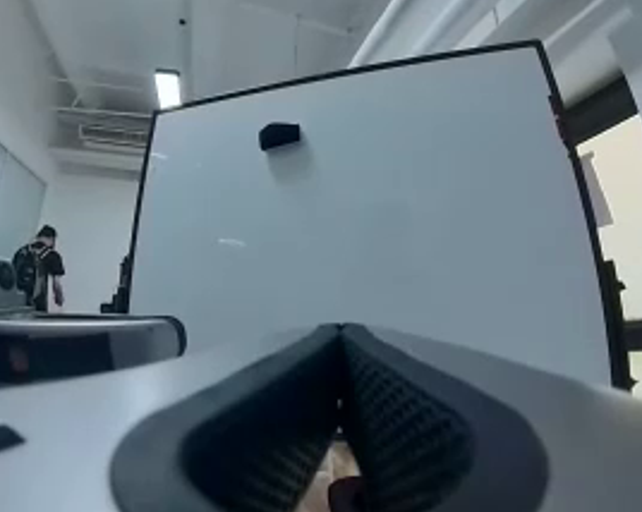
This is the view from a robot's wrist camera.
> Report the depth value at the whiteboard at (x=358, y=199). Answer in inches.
33.2 inches.
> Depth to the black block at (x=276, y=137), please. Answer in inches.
35.2 inches.
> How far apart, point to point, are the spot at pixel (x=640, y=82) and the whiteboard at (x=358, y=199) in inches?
33.5 inches.
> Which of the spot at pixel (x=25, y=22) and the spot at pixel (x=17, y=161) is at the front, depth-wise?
The spot at pixel (x=25, y=22).
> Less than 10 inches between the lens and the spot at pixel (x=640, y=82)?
No.
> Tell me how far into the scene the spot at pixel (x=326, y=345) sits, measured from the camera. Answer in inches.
4.4 inches.
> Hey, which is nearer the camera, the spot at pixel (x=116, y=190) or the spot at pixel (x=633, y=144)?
The spot at pixel (x=633, y=144).
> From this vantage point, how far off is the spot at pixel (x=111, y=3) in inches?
92.3 inches.
